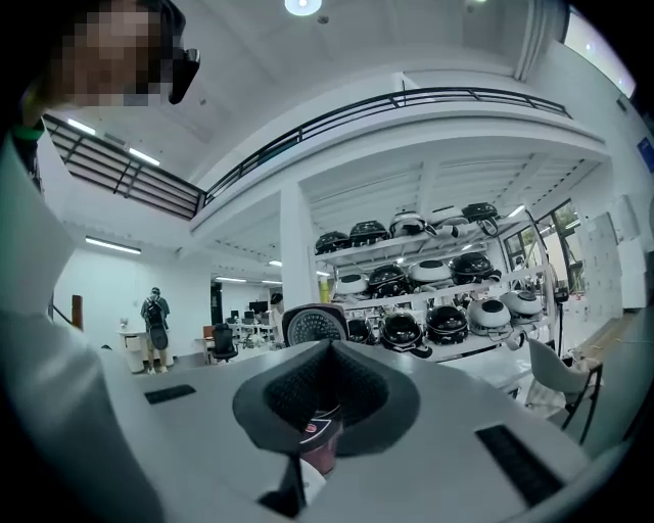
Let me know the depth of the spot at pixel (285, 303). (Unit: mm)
1267
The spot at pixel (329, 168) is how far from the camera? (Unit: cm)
131.0
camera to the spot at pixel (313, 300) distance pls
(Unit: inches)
50.9
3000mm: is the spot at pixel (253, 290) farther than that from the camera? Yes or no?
yes
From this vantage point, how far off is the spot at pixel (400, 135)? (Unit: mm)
1089
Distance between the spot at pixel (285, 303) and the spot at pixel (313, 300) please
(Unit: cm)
23.8
